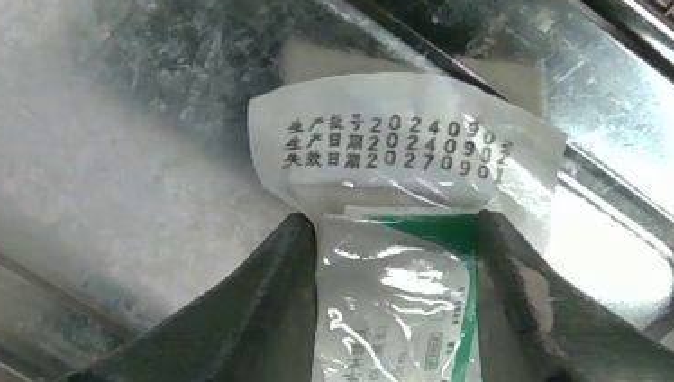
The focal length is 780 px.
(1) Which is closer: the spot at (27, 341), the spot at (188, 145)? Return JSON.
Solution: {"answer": "spot at (188, 145)"}
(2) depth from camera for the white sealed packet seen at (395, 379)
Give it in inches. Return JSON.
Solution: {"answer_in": 5.9}
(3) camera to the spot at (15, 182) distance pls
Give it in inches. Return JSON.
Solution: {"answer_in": 6.5}
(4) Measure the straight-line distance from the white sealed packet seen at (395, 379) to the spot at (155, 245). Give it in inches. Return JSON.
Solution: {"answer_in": 2.2}
